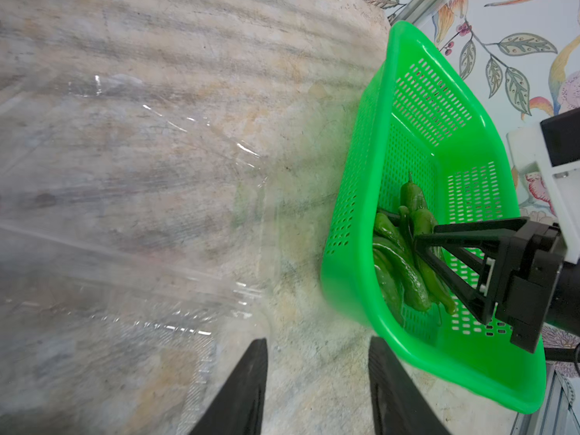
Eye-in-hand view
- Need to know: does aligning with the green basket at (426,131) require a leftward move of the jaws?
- no
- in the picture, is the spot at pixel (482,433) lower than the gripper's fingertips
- Yes.
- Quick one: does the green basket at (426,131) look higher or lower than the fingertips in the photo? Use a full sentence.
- In the photo, the green basket at (426,131) appears higher than the fingertips.
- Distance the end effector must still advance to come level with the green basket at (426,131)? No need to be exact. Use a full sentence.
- The forward offset of the green basket at (426,131) from the gripper's fingertips along the tool axis is 38 cm.
